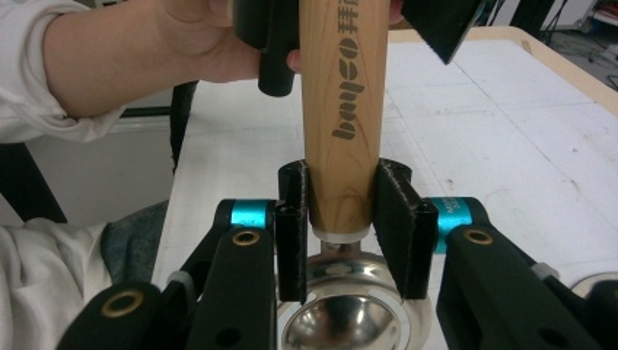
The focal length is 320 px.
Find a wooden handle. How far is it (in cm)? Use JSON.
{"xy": [344, 25], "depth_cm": 7.6}
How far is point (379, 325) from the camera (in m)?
0.10
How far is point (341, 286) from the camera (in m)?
0.09
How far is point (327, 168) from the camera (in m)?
0.09
